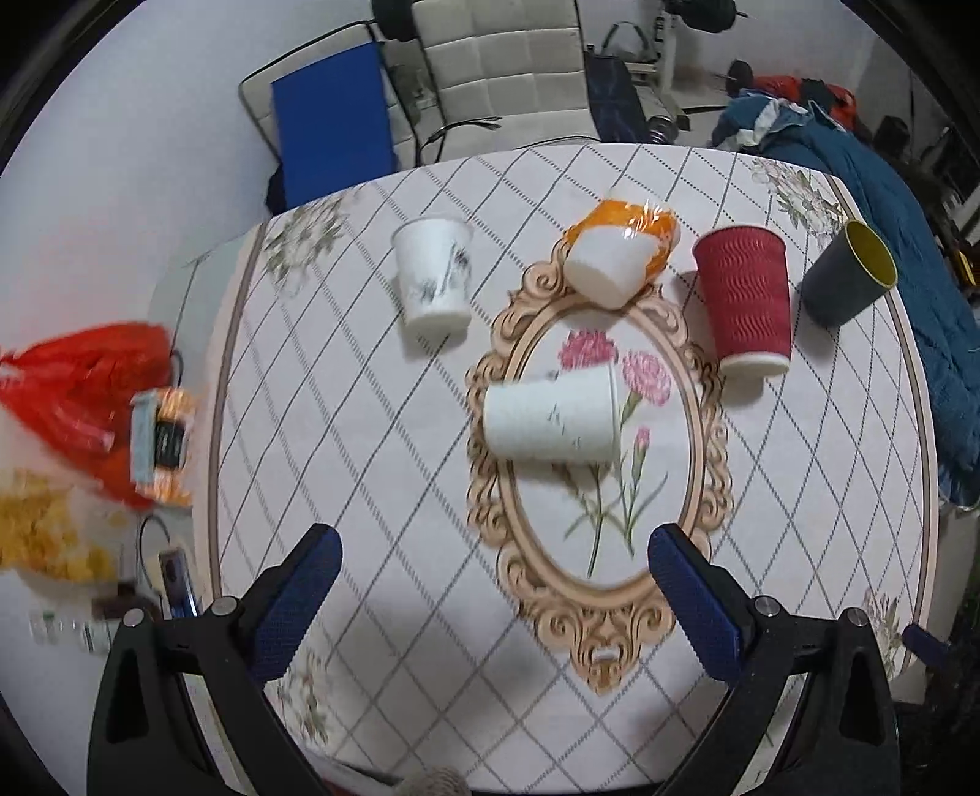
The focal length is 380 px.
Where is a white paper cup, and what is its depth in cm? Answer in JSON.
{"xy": [549, 417], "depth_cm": 22.8}
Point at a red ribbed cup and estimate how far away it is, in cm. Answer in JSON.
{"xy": [743, 303], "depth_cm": 21.9}
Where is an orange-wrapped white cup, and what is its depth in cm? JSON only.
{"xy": [618, 253], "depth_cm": 24.3}
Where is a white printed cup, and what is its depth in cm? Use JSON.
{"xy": [433, 275], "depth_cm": 27.1}
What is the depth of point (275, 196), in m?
0.766
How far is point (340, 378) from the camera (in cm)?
33.0
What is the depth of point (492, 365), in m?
0.306
